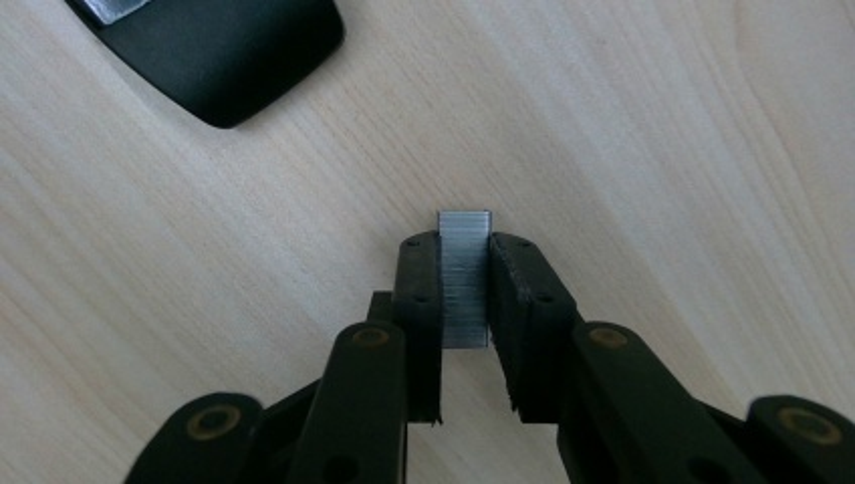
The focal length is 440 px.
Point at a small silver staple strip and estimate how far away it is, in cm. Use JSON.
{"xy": [464, 226], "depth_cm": 10.5}
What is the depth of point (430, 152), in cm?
11.3
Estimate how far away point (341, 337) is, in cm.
7.0
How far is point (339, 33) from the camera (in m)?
0.10
